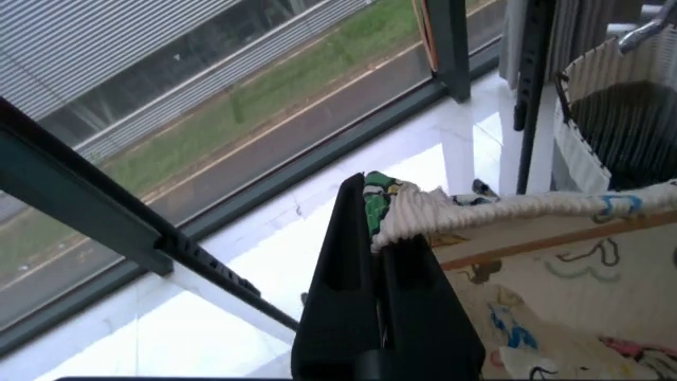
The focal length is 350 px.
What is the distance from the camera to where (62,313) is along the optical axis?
1.32 metres
